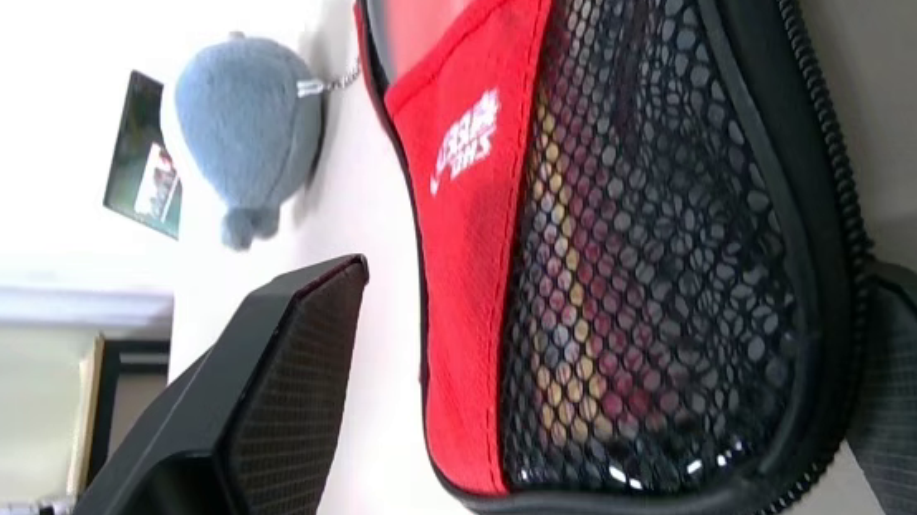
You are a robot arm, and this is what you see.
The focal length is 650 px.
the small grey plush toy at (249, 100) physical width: 3 inches
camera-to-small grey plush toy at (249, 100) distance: 13 inches
